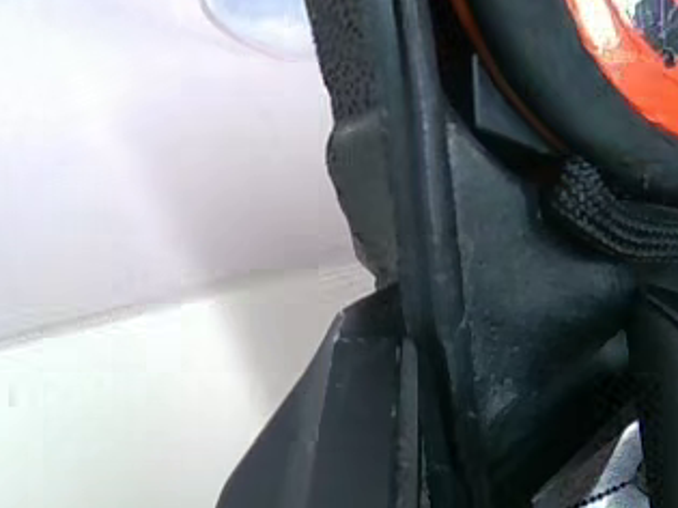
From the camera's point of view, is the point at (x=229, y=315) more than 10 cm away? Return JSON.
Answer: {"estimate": true}
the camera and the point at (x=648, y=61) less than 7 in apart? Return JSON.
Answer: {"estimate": true}
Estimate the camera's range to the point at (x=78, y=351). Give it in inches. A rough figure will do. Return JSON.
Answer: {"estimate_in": 9}
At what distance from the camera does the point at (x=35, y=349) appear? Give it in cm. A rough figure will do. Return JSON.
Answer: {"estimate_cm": 23}
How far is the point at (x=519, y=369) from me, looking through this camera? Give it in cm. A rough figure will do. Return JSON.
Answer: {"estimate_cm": 9}
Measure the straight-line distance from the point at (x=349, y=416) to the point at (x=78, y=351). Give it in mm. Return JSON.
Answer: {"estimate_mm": 168}
